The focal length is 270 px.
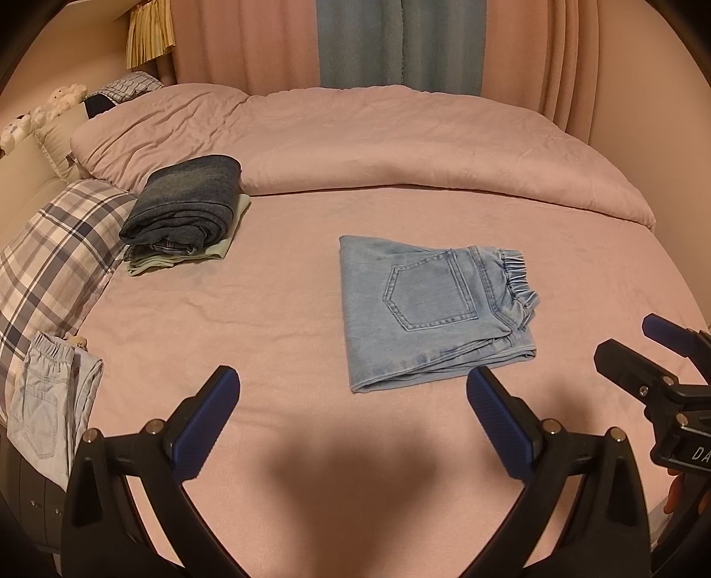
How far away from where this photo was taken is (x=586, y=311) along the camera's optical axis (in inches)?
11.64

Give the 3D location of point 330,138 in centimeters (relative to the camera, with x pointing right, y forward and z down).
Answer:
(-5.0, 51.6, -32.9)

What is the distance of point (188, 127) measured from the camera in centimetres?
58.5

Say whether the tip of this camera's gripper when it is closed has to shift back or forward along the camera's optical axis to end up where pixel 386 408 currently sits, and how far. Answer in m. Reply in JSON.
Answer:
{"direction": "forward", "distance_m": 0.117}

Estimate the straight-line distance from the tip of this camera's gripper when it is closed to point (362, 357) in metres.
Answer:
0.13

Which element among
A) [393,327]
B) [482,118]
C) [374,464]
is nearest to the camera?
[374,464]

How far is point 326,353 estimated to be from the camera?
11.36 inches

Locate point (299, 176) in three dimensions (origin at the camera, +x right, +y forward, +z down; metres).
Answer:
(-0.104, 0.476, -0.217)

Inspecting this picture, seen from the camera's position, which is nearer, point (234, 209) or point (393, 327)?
point (393, 327)

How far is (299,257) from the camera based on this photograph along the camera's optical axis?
38.6cm

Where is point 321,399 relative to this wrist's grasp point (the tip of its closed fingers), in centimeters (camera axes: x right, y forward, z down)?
(-3.2, 12.4, 7.4)

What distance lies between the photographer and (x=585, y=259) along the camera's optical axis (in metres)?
0.36

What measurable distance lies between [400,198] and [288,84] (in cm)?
86.0

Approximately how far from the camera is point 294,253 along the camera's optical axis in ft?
1.29

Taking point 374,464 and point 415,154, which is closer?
point 374,464

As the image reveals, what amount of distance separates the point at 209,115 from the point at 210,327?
0.75m

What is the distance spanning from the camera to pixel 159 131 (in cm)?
50.8

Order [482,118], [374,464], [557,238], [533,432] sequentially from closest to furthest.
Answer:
[533,432], [374,464], [557,238], [482,118]

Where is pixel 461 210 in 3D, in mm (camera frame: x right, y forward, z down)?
(190, 440, -142)

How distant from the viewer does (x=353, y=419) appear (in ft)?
0.79

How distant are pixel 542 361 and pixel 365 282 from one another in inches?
9.46

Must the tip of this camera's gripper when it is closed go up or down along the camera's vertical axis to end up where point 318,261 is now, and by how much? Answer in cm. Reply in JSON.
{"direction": "up", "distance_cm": 7.6}

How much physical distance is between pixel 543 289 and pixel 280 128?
73.0 cm

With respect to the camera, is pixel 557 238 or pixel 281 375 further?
pixel 557 238

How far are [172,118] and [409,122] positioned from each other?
69.1 cm

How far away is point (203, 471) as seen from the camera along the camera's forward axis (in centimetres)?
19.8

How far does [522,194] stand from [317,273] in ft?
1.46
